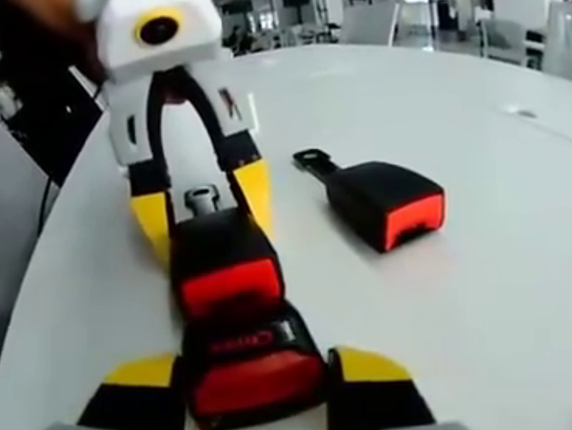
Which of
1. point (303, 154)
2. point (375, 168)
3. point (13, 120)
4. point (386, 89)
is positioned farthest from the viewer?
point (13, 120)

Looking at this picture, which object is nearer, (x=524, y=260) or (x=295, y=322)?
(x=295, y=322)

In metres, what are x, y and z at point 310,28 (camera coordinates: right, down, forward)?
(0.491, -3.084, 4.825)

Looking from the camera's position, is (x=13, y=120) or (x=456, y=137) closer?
(x=456, y=137)

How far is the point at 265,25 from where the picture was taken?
5.381m

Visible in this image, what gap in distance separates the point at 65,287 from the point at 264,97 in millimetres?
484

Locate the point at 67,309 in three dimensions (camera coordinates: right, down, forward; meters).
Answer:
(-0.132, 0.060, 0.162)

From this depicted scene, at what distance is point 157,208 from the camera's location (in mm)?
178

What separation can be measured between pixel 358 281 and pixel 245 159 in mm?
96

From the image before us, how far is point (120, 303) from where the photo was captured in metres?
0.165

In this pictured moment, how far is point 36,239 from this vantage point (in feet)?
0.870

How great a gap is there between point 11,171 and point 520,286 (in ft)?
1.487

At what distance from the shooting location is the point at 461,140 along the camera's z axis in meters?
0.304

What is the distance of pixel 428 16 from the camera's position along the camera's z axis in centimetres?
475.1

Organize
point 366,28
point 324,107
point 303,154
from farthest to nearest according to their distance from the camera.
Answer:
1. point 366,28
2. point 324,107
3. point 303,154

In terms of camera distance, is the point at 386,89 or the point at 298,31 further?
the point at 298,31

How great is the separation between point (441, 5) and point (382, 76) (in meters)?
5.870

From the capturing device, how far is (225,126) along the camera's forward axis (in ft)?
0.636

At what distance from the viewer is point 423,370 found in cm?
11.5

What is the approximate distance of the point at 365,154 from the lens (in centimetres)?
29.6

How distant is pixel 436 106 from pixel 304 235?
0.335 m

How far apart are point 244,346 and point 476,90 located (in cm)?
57.3

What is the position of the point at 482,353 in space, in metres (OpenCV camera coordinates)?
(0.087, 0.059, 0.115)
